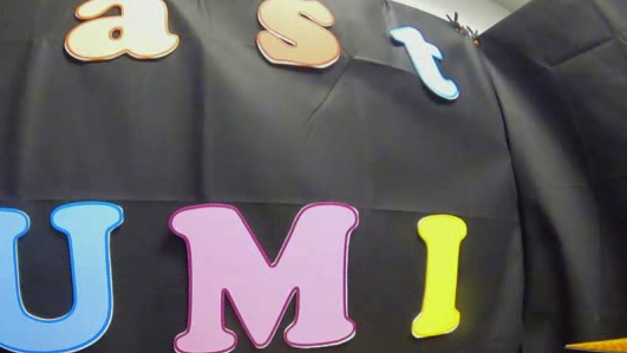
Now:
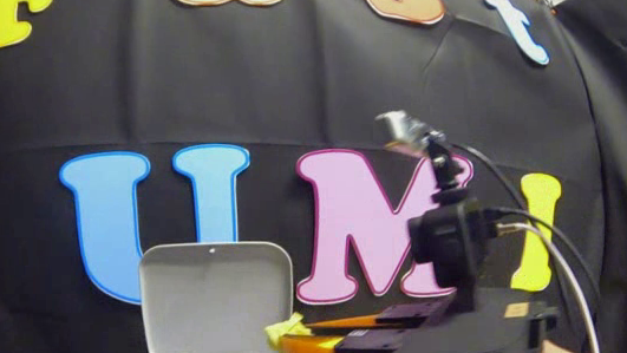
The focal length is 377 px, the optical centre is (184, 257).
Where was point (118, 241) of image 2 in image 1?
[1, 294]
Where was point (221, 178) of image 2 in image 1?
[95, 236]
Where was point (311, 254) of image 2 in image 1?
[186, 309]
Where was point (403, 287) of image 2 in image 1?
[286, 338]
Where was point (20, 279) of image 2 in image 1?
out of view
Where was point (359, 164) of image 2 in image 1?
[233, 219]
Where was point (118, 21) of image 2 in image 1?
[16, 78]
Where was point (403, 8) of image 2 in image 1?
[295, 53]
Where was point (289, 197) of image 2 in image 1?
[164, 253]
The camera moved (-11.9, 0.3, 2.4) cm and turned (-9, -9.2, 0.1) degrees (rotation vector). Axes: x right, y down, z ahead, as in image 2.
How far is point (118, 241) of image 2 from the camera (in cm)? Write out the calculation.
In image 1: (1, 294)
Lens distortion: too large to triangulate
Depth by eye: about 67.9 cm
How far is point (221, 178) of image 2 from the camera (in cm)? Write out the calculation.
In image 1: (95, 236)
Lens distortion: too large to triangulate
Depth by eye: about 64.4 cm
